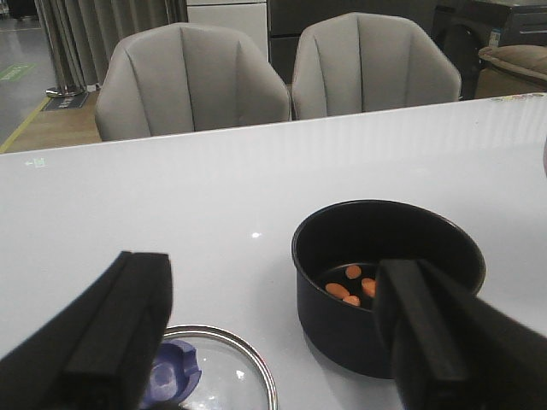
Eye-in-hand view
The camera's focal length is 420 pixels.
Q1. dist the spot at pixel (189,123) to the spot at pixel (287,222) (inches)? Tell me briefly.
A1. My estimate is 26 inches.

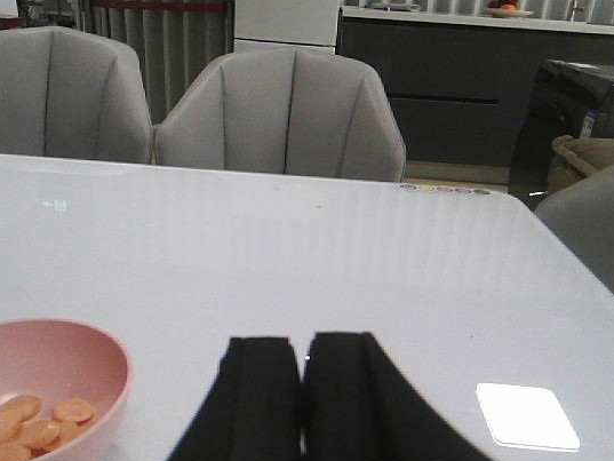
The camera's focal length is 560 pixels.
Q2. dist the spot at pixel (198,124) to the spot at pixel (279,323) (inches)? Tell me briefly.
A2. My estimate is 27 inches.

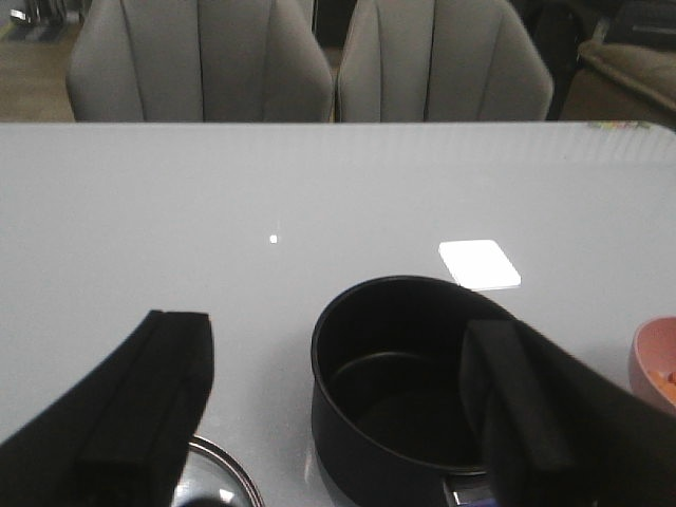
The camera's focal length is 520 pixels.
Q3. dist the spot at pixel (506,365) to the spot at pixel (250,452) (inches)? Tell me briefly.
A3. My estimate is 13 inches.

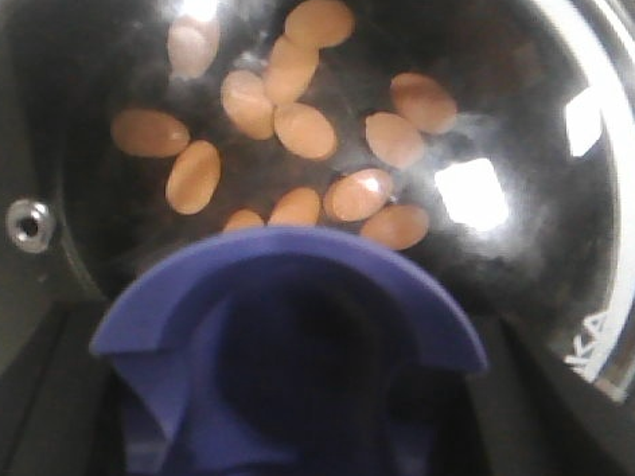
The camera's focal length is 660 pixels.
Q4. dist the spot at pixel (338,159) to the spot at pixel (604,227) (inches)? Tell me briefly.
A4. My estimate is 4 inches.

